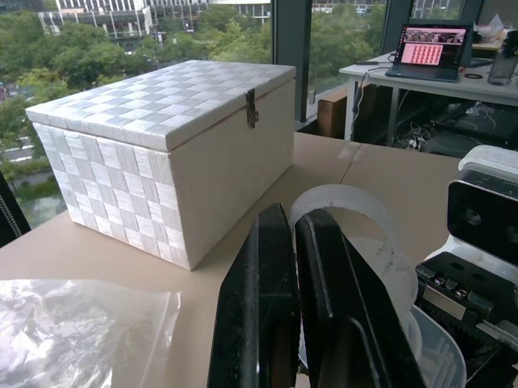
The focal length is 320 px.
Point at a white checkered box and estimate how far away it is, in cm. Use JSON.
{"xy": [159, 159], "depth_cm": 30.3}
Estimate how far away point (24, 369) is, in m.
0.230
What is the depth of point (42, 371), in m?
0.229
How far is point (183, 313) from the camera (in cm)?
32.3
